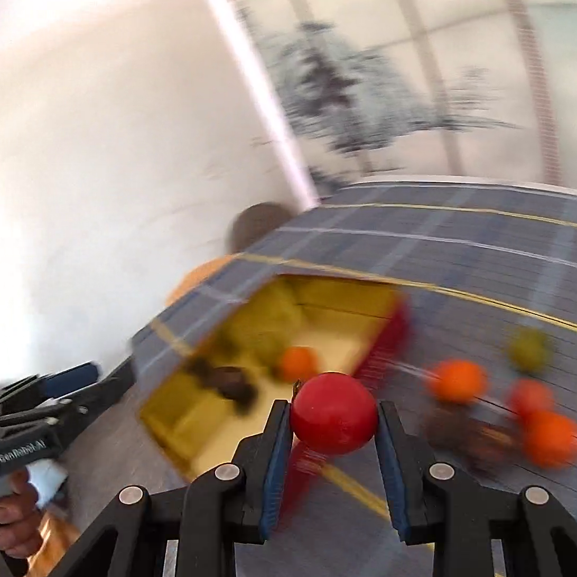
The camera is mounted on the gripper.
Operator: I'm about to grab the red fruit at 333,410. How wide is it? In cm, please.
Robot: 3.0cm
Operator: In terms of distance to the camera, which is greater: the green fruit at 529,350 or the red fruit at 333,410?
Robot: the green fruit
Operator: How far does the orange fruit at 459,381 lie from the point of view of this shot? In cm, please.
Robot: 21.0cm
